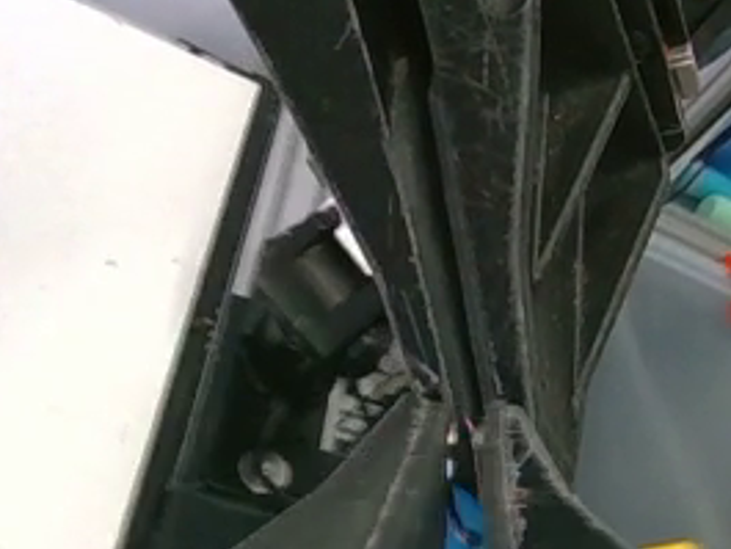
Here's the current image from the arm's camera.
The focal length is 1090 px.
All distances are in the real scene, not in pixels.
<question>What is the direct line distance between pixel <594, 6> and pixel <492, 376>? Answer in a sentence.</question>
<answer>Between pixel <594, 6> and pixel <492, 376>, the distance is 66 mm.</answer>
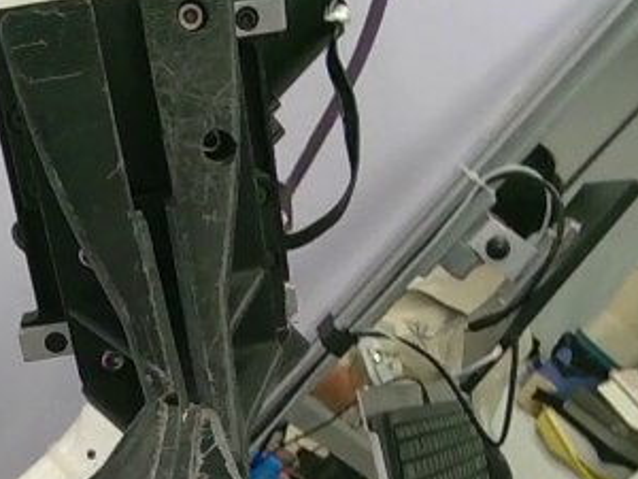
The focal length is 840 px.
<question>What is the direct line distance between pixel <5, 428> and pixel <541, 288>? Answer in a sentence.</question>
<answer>Between pixel <5, 428> and pixel <541, 288>, the distance is 538 mm.</answer>
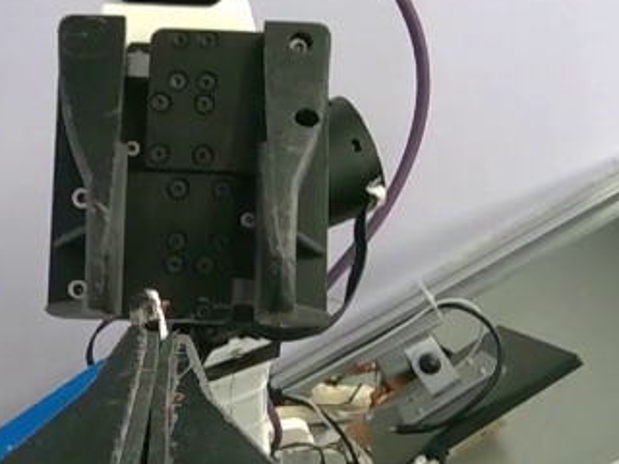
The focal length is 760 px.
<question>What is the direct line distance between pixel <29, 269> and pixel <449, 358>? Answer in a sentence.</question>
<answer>Between pixel <29, 269> and pixel <449, 358>, the distance is 450 mm.</answer>
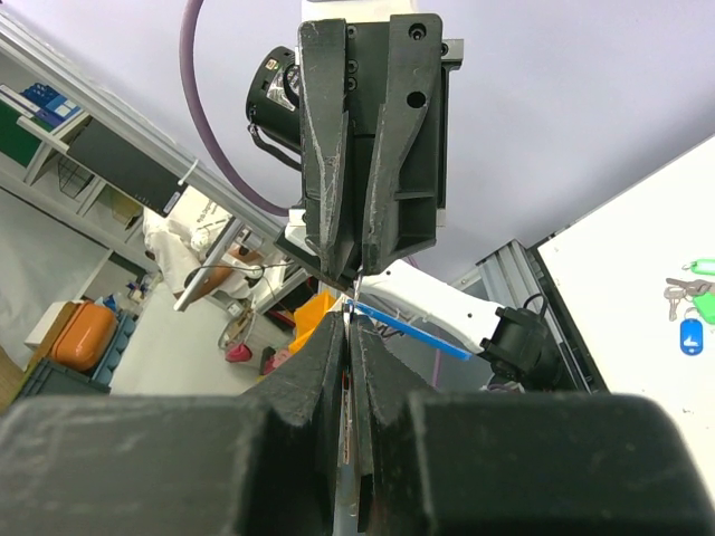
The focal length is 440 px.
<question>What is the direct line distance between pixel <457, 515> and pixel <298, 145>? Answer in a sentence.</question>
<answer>Between pixel <457, 515> and pixel <298, 145>, the distance is 287 mm.</answer>
